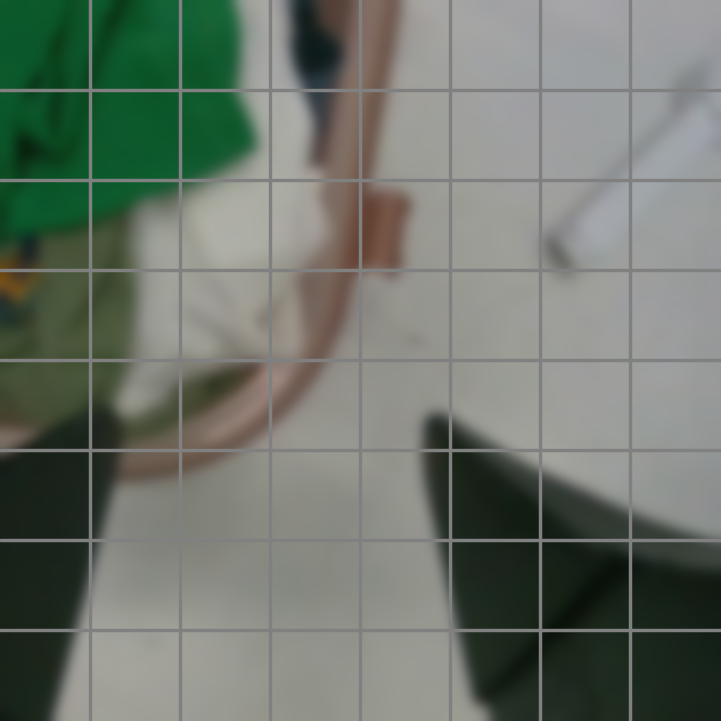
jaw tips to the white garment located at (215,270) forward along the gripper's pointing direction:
9 centimeters
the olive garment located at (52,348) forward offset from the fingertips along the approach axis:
5 centimeters
